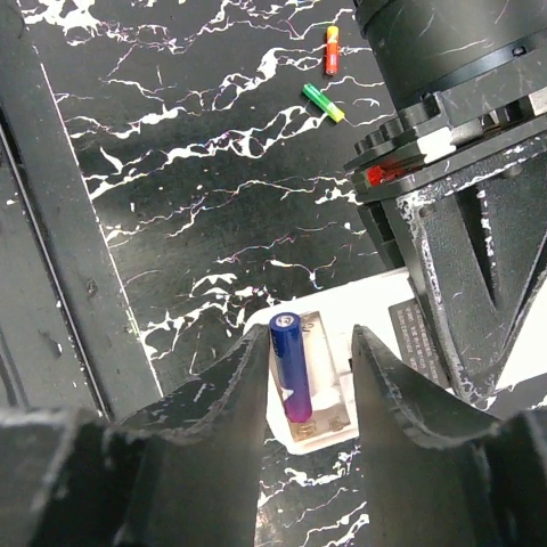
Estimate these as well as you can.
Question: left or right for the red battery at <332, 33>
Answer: With respect to the fingers, the red battery at <332, 33> is located on the right.

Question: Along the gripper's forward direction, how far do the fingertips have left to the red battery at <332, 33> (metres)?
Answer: The gripper's remaining advance to be level with the red battery at <332, 33> is 0.355 m.

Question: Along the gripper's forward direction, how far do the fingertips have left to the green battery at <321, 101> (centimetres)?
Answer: In the pointing direction, the distance still to close between the jaws and the green battery at <321, 101> is 29.6 cm.

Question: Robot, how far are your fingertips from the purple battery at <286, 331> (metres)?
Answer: Measured from the fingertips, the purple battery at <286, 331> is 0.012 m away.

